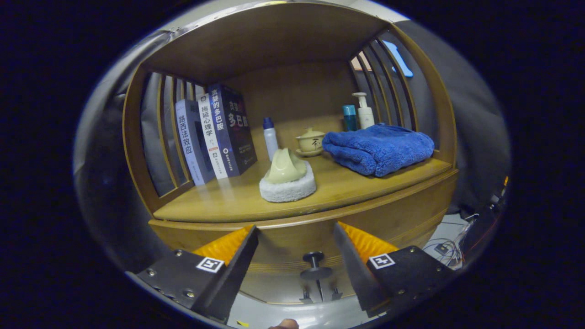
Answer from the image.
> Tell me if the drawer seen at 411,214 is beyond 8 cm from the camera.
Yes.
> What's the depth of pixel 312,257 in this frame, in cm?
14.3 cm.
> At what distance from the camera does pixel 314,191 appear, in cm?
18.6 cm.
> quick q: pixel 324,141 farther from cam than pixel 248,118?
No.
